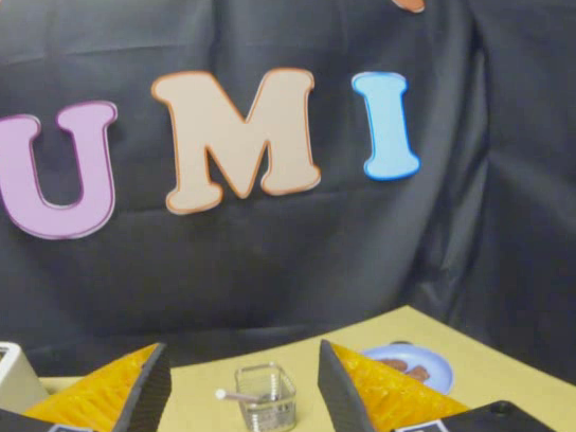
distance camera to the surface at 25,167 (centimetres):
55.1
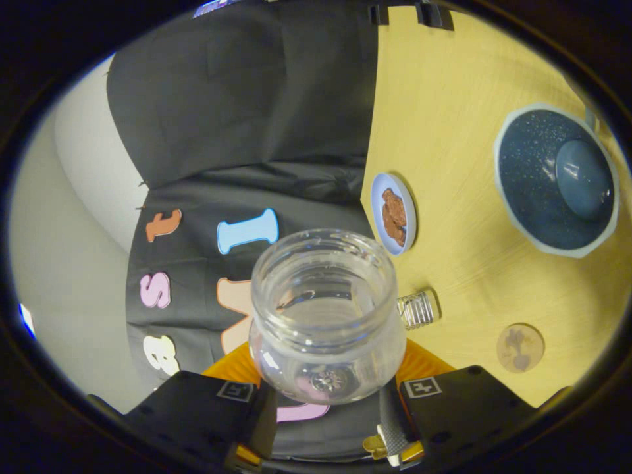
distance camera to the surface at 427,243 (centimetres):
38.9
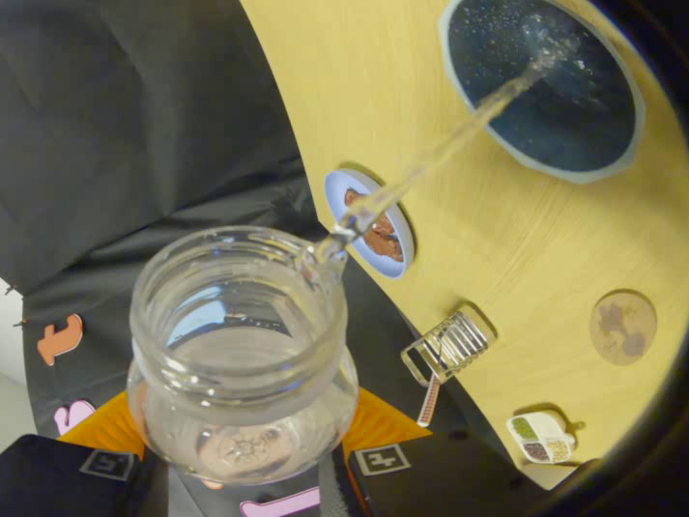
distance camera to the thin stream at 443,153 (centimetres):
30.7
